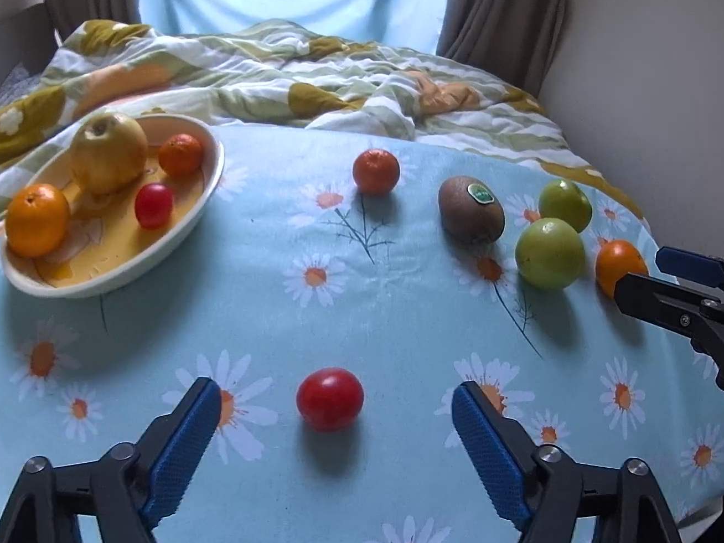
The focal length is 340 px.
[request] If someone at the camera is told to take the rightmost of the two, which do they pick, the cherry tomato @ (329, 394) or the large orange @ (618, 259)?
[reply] the large orange
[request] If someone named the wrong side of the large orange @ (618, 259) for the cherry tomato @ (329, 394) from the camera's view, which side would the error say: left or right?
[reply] right
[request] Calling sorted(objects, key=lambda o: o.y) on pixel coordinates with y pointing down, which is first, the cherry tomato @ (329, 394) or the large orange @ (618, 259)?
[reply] the large orange
